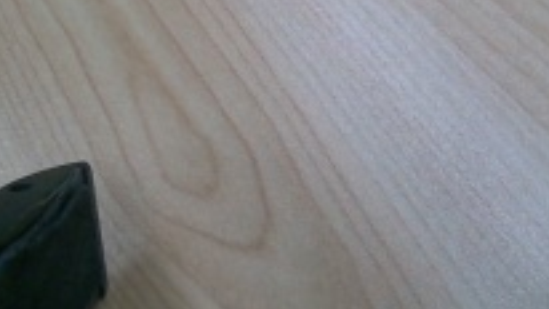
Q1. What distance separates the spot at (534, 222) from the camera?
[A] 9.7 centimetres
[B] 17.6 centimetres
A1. [A]

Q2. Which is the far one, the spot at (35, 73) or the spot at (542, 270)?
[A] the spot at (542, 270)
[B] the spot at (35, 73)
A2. [B]

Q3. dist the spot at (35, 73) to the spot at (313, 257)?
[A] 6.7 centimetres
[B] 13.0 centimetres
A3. [A]

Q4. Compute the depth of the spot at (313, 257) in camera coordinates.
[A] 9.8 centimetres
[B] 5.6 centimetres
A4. [A]

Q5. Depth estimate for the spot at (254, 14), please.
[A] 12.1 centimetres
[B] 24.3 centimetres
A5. [A]

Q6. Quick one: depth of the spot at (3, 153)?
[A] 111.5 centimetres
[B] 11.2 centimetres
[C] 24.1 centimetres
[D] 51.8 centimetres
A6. [B]

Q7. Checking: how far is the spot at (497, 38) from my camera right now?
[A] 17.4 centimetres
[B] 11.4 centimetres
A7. [B]

